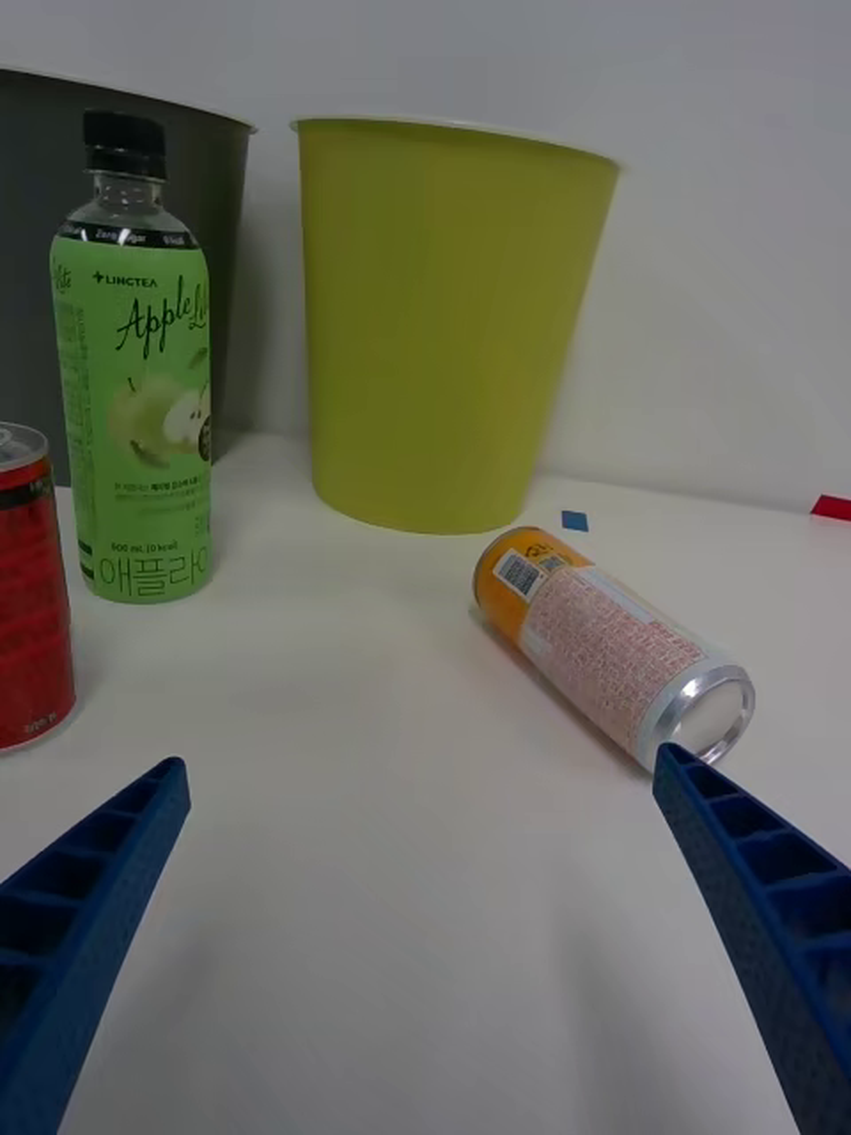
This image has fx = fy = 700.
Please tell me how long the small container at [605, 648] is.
13.8 cm
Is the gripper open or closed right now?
open
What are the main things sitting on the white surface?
two bins, two cans and a bottle
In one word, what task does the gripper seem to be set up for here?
sorting
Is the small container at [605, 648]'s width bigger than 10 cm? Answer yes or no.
No
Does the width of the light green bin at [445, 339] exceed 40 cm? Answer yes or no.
No
